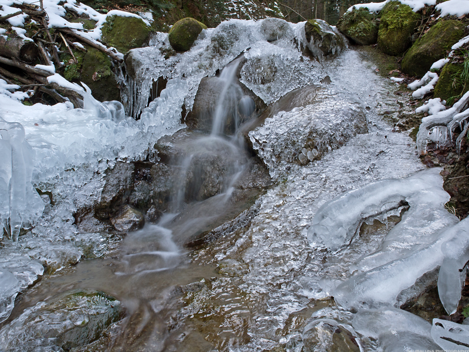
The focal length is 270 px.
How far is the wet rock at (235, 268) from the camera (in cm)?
250.8
